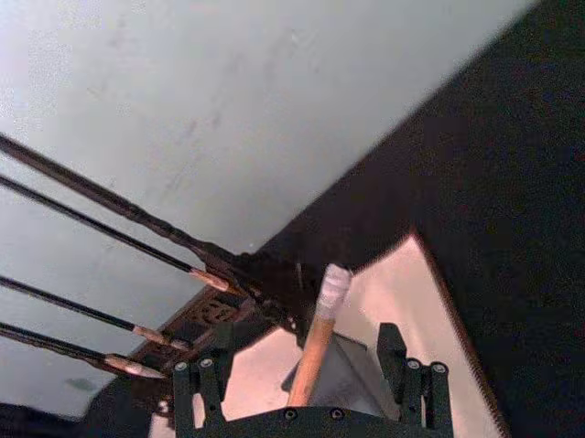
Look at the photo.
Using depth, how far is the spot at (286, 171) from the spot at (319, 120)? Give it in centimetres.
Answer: 7.9 centimetres
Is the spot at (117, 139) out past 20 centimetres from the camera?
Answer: yes
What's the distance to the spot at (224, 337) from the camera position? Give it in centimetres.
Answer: 15.0 centimetres
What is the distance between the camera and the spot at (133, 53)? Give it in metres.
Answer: 0.351 metres
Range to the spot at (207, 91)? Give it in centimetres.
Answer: 38.2 centimetres
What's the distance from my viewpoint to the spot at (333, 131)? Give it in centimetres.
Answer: 42.2 centimetres
